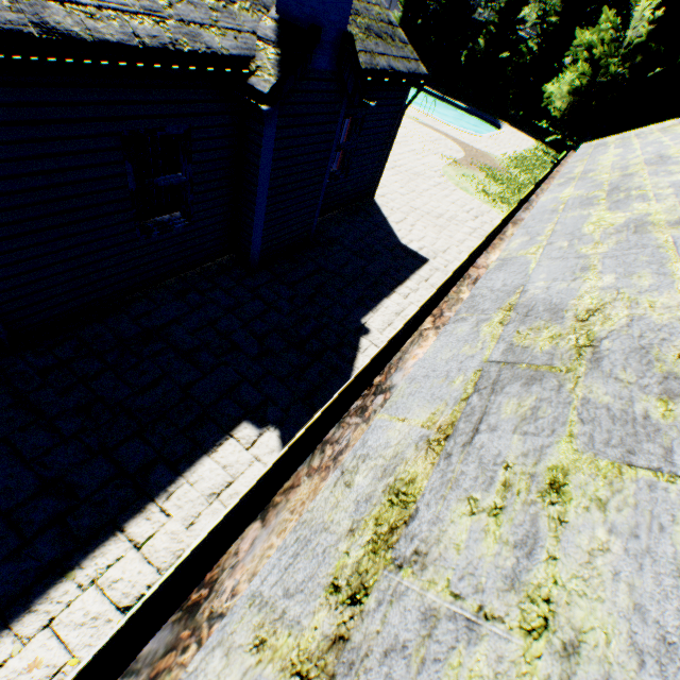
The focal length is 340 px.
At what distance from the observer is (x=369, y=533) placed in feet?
2.91

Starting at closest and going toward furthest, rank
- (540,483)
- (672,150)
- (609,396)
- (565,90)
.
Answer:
1. (540,483)
2. (609,396)
3. (672,150)
4. (565,90)

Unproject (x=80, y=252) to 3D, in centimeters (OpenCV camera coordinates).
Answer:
(-357, -120, 467)

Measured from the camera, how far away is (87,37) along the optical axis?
328 centimetres

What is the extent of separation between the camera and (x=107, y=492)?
12.6 ft

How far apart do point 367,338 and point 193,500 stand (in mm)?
4012

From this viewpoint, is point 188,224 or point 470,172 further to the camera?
point 470,172

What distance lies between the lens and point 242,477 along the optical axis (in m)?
4.34

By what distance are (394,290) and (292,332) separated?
3.01 m

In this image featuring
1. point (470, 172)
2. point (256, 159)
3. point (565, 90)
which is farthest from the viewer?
point (565, 90)

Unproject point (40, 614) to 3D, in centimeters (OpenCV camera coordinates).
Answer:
(-271, 248, 308)

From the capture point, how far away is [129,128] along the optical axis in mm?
4254

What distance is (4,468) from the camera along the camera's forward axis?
12.2 feet

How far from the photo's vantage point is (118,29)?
3.50 m

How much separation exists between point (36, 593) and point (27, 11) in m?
5.23

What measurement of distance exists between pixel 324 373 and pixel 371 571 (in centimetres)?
504

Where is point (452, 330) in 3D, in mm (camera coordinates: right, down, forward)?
(574, -46, 1742)

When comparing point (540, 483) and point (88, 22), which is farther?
point (88, 22)

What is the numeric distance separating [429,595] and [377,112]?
10188mm

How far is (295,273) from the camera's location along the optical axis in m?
7.46

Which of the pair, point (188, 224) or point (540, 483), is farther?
point (188, 224)

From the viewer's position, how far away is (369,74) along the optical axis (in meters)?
7.20

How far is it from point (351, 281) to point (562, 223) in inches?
207
